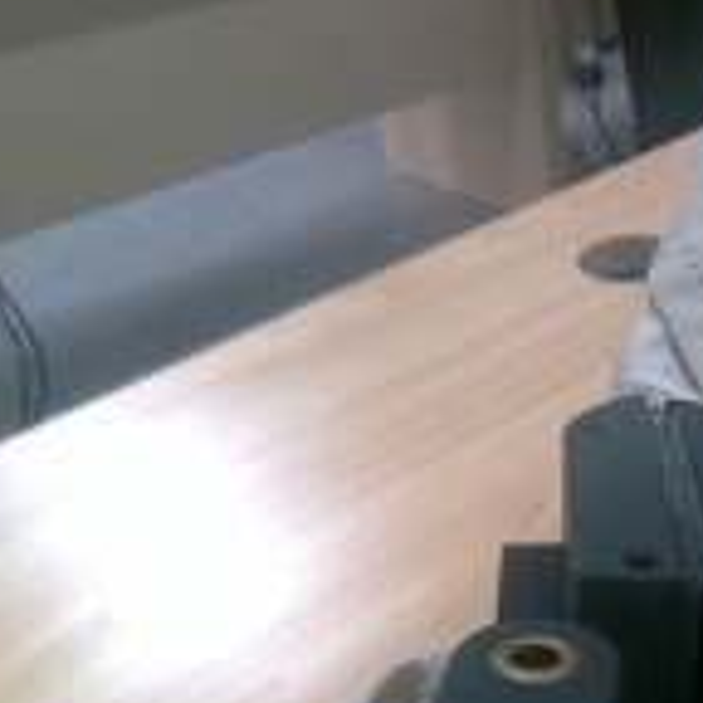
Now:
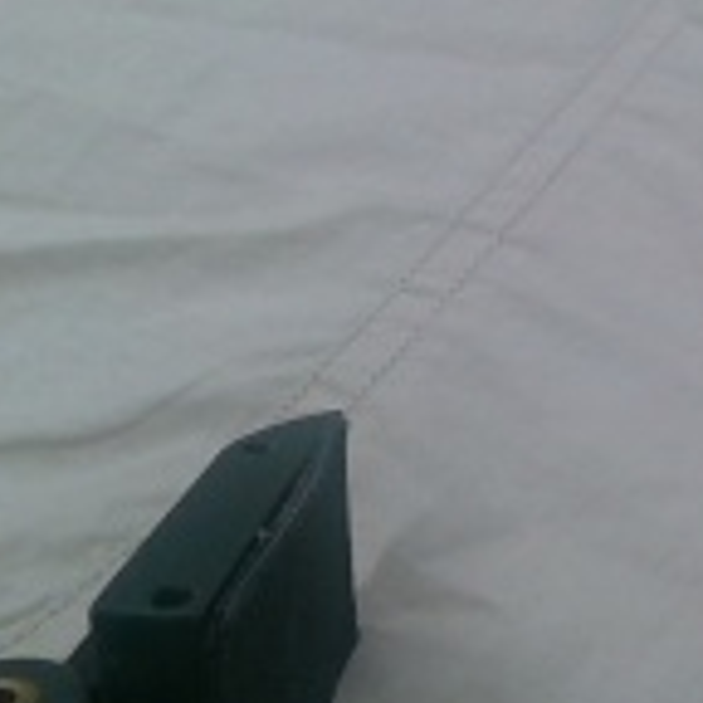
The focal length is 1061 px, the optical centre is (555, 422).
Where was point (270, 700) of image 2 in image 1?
on the gripper
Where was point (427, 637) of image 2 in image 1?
out of view
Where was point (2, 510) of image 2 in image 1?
out of view
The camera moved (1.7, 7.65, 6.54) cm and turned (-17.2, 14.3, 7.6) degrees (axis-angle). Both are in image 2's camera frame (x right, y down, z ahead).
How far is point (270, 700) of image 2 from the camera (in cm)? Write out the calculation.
Match in image 1: it moves with the camera, so can't triangulate
Depth by eye ≈ 7.3 cm
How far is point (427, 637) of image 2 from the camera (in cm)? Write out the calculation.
Match in image 1: out of view, so can't triangulate
Depth by eye ≈ 10.0 cm
